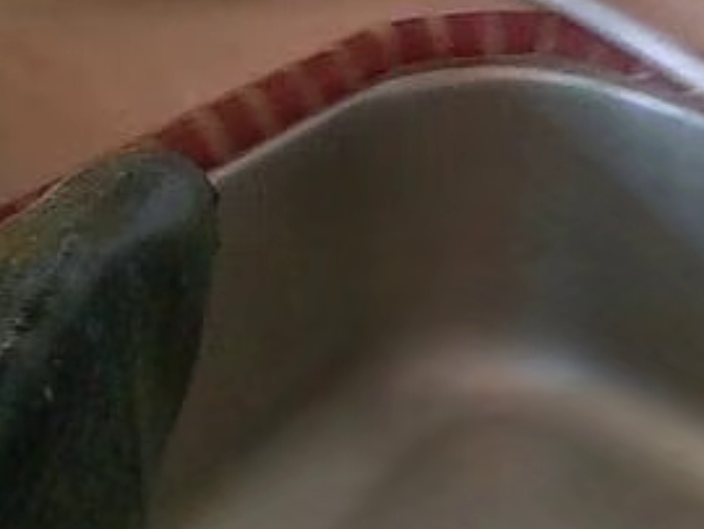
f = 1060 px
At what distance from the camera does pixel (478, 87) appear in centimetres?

35.7

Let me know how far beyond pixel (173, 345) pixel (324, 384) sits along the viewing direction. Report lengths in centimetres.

31.0

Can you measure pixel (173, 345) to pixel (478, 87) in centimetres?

28.1

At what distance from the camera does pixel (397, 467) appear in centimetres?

41.1

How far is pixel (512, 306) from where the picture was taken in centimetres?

40.7

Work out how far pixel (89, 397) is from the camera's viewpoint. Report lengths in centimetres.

7.4

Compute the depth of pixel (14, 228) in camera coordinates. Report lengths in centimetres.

8.0

